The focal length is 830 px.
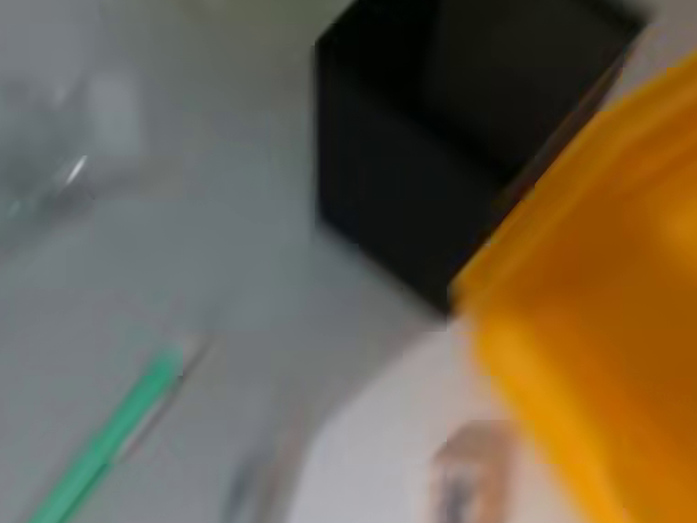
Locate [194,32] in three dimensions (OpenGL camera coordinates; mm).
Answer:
(-68, 101, -372)

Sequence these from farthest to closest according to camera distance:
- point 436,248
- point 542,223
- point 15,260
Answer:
point 15,260 > point 436,248 > point 542,223

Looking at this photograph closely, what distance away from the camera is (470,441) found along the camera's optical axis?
312mm

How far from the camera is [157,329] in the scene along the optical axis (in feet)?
1.065

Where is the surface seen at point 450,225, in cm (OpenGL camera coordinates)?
(3.3, 1.2, -26.6)

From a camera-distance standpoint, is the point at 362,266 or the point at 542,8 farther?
the point at 362,266

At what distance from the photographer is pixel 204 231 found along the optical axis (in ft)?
1.113

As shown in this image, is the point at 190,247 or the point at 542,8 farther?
the point at 190,247

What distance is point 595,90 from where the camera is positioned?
0.247 m

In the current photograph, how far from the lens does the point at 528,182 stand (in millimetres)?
242

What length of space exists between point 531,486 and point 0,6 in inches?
11.93

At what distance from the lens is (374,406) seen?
0.315 meters

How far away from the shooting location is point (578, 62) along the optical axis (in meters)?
0.258

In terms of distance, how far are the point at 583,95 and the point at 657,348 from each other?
123 millimetres

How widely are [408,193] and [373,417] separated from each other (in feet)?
0.306

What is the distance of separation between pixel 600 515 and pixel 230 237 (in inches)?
6.83

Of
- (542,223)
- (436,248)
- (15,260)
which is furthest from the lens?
(15,260)

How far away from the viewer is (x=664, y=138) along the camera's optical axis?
0.821 feet

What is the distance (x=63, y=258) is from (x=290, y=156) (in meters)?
0.100

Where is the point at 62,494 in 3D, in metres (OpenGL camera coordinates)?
(-0.099, -0.081, -0.294)

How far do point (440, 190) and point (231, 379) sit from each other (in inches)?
4.64

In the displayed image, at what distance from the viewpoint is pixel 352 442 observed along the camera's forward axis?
0.310m

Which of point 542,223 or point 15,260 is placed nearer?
point 542,223
